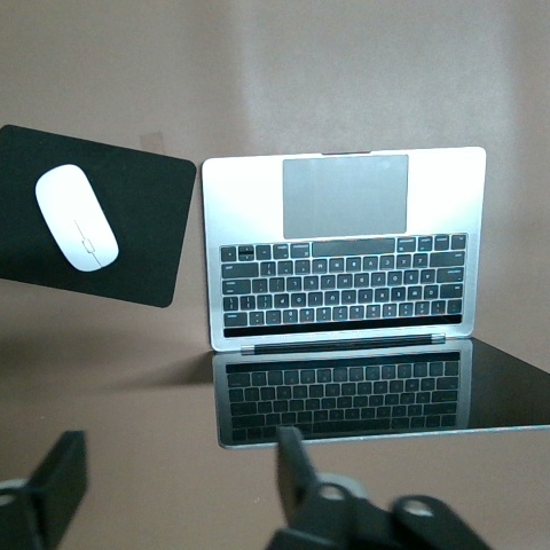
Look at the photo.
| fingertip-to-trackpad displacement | Right 14.3cm, up 12.5cm, forward 32.0cm |
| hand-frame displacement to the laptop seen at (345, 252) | Right 15.8cm, up 6.4cm, forward 32.8cm |
